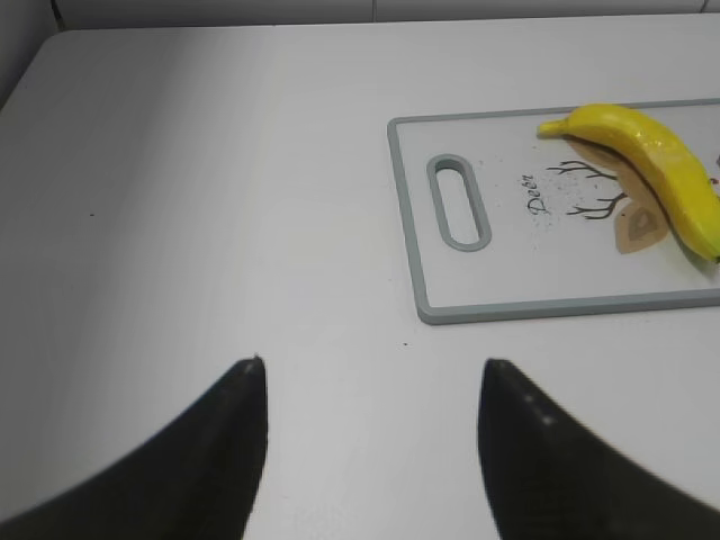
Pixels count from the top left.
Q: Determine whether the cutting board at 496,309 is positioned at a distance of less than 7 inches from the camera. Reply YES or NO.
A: NO
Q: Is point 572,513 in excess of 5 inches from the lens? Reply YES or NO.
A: NO
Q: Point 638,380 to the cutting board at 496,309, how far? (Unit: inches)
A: 3.9
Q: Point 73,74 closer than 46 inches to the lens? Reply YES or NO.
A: YES
